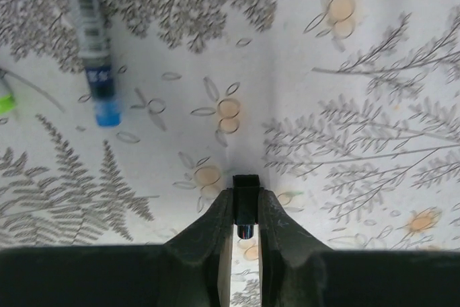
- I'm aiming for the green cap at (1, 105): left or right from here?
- left
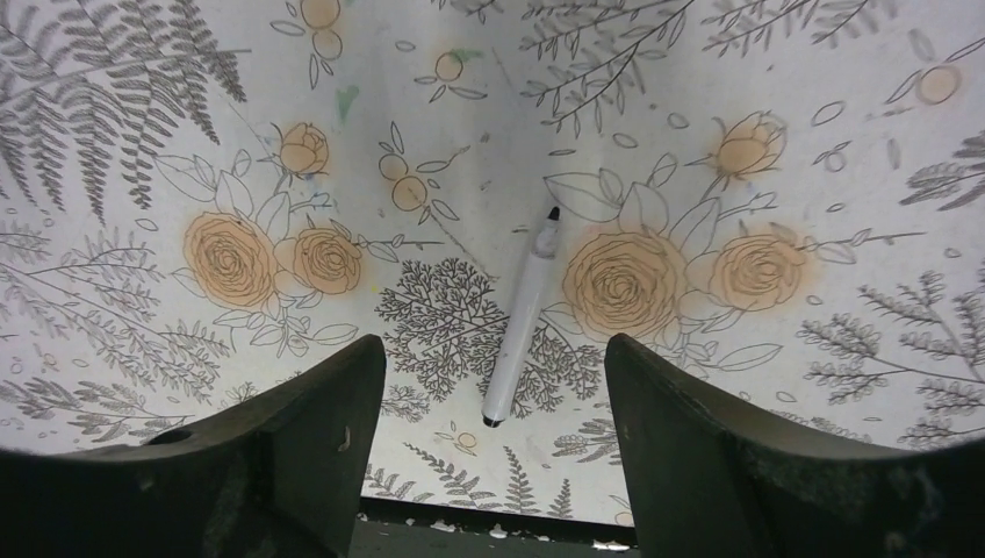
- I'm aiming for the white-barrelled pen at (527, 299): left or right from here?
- right
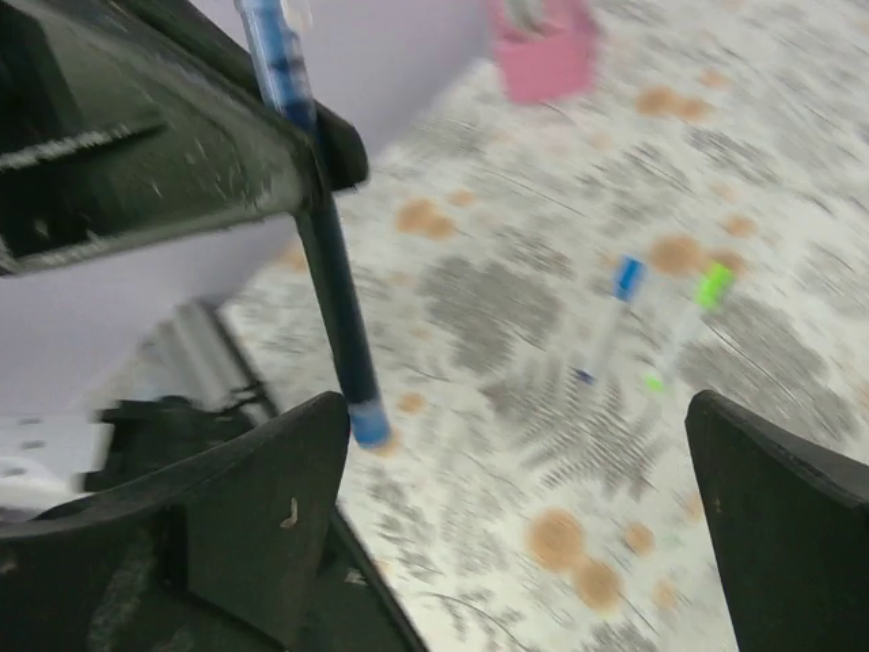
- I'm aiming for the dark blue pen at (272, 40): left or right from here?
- left
